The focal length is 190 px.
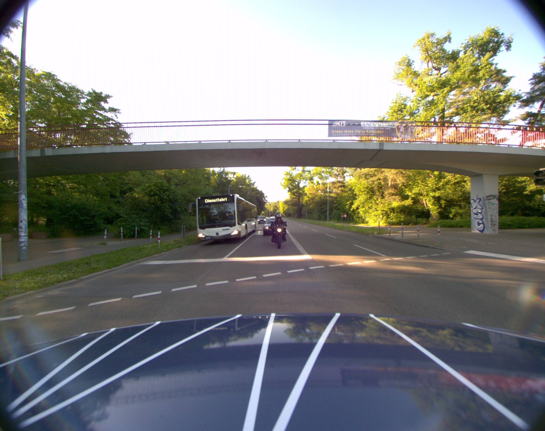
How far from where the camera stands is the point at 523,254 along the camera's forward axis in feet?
25.1

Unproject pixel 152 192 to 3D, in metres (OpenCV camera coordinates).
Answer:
(-11.09, -2.31, 17.49)

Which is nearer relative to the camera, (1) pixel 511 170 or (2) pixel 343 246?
(2) pixel 343 246

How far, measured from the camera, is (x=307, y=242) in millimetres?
11750

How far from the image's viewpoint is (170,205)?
696 inches

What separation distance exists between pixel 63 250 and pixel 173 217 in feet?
26.3

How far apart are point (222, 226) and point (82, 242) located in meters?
10.6

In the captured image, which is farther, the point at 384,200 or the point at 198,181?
the point at 384,200

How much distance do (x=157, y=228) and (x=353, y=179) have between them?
93.3 ft

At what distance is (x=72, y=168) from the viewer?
1240 cm

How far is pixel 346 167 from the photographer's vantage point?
13878mm

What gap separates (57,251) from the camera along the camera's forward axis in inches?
392

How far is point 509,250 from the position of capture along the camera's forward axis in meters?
8.23

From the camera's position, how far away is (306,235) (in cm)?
1558

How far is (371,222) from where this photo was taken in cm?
2521

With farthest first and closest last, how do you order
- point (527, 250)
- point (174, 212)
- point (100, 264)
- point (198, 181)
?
point (198, 181) → point (174, 212) → point (527, 250) → point (100, 264)

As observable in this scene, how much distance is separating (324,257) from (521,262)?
22.5ft

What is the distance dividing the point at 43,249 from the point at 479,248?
22.4 m

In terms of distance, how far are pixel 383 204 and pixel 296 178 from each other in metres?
44.0

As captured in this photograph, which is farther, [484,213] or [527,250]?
[484,213]

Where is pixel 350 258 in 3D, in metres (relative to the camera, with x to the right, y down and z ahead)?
(2.92, 1.57, 7.30)

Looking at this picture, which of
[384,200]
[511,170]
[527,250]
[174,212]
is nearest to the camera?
[527,250]

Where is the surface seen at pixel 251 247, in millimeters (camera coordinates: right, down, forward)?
(-1173, 1619, 10296)
